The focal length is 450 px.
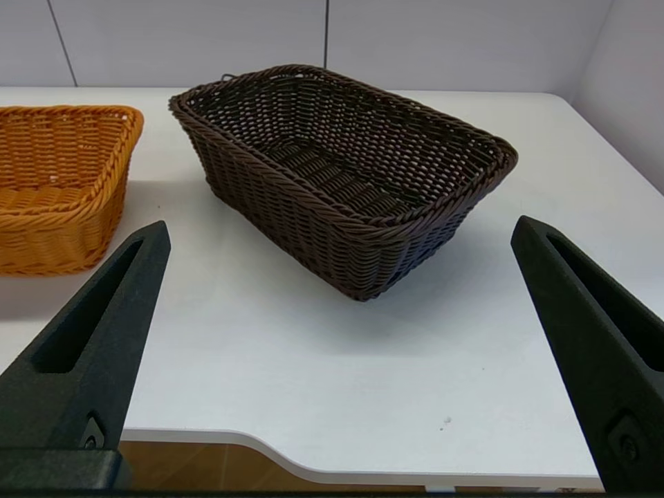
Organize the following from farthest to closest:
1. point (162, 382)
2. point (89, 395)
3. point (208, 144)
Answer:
point (208, 144) > point (162, 382) > point (89, 395)

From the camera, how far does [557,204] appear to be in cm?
46.7

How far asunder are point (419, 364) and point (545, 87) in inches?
23.12

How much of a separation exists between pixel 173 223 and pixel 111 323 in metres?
0.352

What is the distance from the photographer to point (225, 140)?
351 millimetres

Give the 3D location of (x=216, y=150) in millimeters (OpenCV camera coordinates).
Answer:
(-98, -83, 370)

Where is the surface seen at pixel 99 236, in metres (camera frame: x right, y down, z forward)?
(-0.186, -0.010, 0.343)

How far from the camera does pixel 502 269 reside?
382 millimetres

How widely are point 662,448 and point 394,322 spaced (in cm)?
25.7

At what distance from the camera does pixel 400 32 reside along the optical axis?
0.647 meters

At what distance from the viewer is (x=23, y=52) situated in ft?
2.070

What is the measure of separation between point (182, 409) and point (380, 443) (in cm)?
11.9

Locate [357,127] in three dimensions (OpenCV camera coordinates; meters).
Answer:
(0.025, -0.124, 0.462)

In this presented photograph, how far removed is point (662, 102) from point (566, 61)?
0.182 meters

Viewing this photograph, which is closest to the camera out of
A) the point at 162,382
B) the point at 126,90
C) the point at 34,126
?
the point at 162,382

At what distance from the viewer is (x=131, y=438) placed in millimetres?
251

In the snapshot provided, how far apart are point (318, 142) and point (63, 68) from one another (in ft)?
1.465

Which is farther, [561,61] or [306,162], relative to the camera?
[561,61]

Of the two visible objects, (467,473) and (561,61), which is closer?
(467,473)

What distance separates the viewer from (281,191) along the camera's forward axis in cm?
31.7

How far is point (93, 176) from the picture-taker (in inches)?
17.36

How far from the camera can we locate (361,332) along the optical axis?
319 millimetres

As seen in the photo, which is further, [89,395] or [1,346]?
[1,346]
